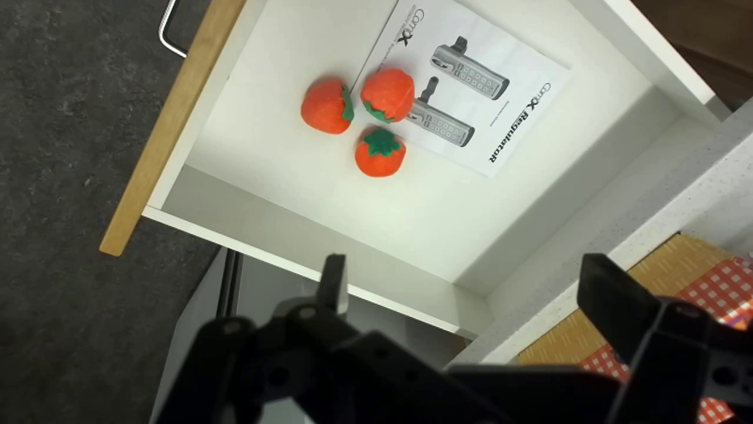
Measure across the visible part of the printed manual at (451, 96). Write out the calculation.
Actual size: about 14.7 cm
Opposite edges: (424, 148), (491, 23)
Apparent size = sqrt((491 - 424)^2 + (148 - 23)^2) = 142 px
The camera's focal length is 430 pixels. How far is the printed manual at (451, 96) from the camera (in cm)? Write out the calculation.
Depth = focal length * actual size / apparent size = 430 * 14.7 / 142 = 44.5 cm
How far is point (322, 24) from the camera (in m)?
0.413
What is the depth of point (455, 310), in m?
0.594
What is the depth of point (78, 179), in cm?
123.2
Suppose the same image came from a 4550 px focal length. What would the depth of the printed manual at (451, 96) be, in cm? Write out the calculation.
Depth = focal length * actual size / apparent size = 4550 * 14.7 / 142 = 471.0 cm
